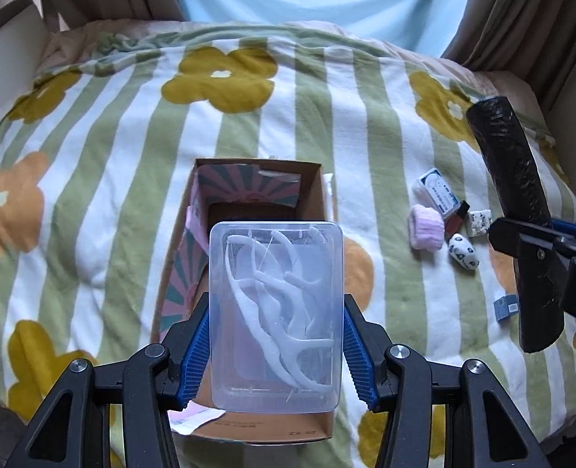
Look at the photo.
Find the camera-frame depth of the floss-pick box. About 100 mm
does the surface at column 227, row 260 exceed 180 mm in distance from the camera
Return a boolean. False
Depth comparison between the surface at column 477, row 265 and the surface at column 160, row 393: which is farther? The surface at column 477, row 265
